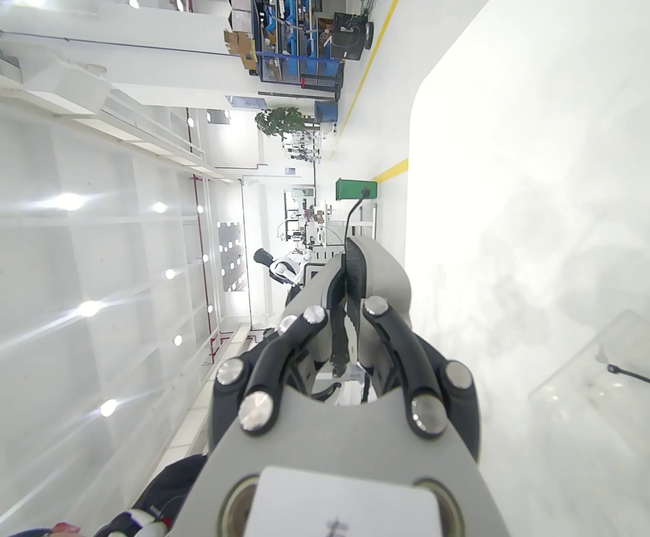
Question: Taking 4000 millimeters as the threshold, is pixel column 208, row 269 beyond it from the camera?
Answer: yes

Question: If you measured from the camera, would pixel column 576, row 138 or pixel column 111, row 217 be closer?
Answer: Closer: pixel column 576, row 138

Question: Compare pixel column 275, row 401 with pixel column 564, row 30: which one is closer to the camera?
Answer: Should be pixel column 275, row 401.

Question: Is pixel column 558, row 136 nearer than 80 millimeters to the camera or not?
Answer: no

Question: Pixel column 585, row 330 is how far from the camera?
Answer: Around 156 millimeters.

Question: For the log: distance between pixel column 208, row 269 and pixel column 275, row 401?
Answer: 7129 millimeters

